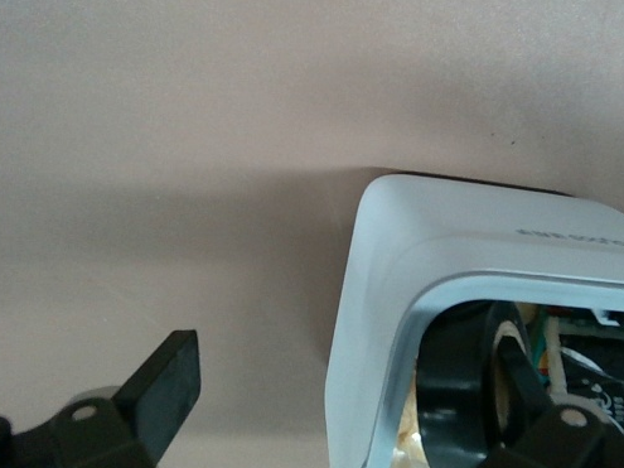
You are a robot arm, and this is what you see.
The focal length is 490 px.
- pre-approach fingertip alignment for the bin located at (383, 289): 1.4 centimetres to the right, 2.6 centimetres up.
- the tape roll located at (459, 394) left-right relation to gripper: Right.
